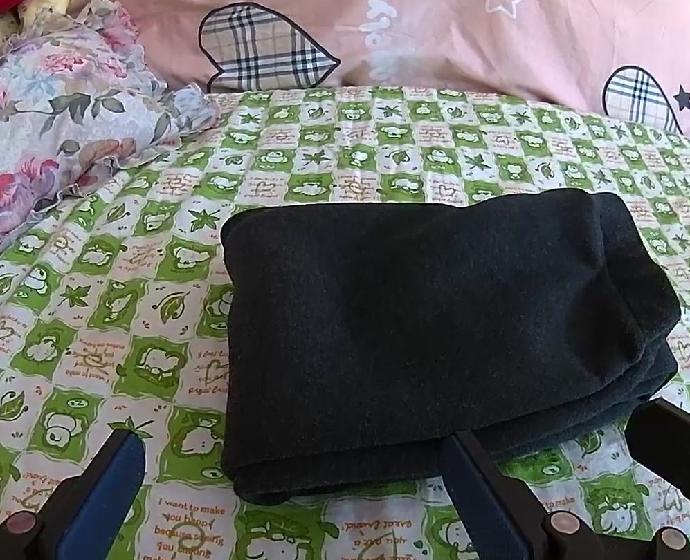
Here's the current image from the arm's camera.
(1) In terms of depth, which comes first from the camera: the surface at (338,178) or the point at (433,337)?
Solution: the point at (433,337)
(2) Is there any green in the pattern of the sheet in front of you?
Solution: Yes, the sheet has green squares in its pattern.
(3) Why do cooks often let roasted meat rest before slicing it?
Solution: Resting helps the meat keep more of its juices when it is cut.
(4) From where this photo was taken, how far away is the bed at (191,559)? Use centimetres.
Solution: approximately 13.6 centimetres
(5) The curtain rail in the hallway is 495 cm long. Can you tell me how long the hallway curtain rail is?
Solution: It is 495 cm.
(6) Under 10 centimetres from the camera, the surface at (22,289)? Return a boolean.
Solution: false
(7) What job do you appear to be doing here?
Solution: I seem to be folding or handling a dark piece of fabric on a bed.
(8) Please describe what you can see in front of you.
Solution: A folded dark cloth item lies on a green and white patterned sheet, with a ruffled floral pillow and pink fabric with plaid hearts behind it, and parts of a gripper show at the bottom.
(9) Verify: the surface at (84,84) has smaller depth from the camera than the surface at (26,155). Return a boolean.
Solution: false
